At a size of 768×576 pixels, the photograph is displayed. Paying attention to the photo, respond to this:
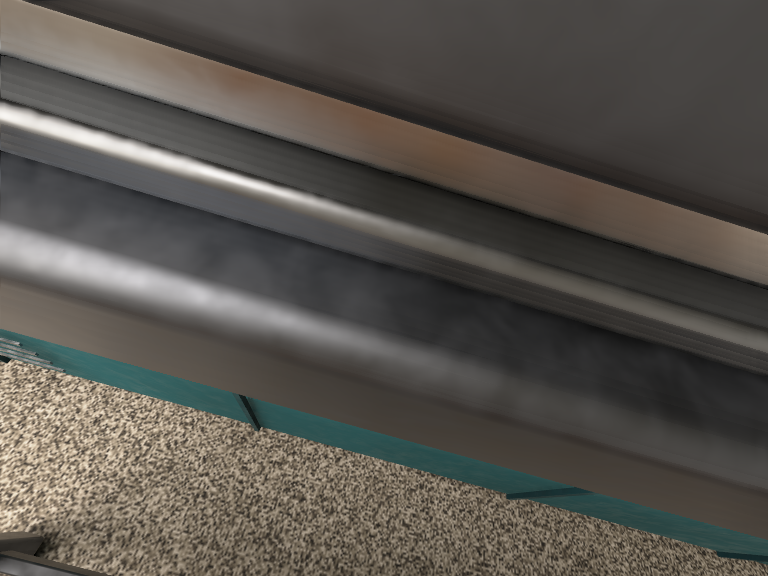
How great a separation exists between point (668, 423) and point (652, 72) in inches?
12.20

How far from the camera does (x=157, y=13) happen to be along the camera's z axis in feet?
0.416

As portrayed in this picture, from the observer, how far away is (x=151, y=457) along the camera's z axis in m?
1.048

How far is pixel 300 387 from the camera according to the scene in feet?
1.090

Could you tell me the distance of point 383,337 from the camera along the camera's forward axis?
0.280 meters

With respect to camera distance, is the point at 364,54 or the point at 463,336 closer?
the point at 364,54

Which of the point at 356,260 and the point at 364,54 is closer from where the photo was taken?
the point at 364,54

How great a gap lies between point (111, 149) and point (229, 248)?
0.119m

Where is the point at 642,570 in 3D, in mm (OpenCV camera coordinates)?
(909, 994, 1141)

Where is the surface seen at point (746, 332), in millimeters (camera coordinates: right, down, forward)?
(325, 40, 291)

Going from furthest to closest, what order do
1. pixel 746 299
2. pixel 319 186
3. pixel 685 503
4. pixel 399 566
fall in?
pixel 399 566
pixel 685 503
pixel 746 299
pixel 319 186

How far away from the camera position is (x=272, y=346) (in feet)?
0.905

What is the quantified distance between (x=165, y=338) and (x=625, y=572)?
5.349 feet

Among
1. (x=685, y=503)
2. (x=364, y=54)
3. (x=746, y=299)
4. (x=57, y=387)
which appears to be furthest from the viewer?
(x=57, y=387)

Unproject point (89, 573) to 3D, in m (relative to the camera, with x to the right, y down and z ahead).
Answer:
(-0.701, 0.680, 0.773)

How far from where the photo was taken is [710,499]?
343mm

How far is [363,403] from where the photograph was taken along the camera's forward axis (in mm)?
331

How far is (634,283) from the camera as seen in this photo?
291mm

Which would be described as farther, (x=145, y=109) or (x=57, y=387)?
(x=57, y=387)

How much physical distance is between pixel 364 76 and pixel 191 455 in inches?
51.20

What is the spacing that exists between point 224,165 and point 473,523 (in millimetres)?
1325

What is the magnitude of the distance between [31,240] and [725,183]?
451 millimetres

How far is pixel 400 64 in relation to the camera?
0.123 meters
